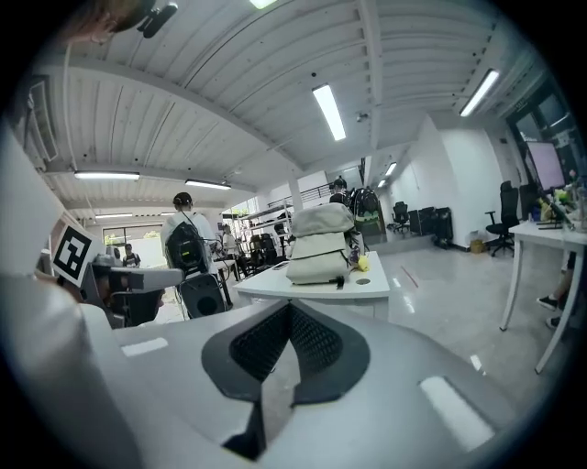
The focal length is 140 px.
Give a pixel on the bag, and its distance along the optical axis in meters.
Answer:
[320,245], 0.587 meters

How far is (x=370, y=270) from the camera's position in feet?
1.911

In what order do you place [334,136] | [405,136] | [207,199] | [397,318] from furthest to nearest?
[207,199]
[405,136]
[334,136]
[397,318]

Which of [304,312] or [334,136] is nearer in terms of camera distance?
[304,312]

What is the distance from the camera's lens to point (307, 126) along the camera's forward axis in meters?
2.200

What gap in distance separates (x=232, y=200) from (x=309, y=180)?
9.281 feet

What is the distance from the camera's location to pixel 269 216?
4.303 meters

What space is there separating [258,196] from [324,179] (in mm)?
2307

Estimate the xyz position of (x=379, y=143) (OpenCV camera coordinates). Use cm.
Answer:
(222.1, -228.6, 280.2)

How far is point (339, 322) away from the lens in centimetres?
6.4

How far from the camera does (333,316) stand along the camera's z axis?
0.072 m

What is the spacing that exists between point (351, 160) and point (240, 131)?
281.0cm

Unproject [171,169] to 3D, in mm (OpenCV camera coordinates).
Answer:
(-2606, -1365, 2263)

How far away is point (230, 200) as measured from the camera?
15.448 feet

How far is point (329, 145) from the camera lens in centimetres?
291.7

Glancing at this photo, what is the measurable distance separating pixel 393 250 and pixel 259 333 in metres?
4.004

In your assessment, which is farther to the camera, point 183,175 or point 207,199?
point 207,199

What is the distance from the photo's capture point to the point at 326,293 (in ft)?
1.569
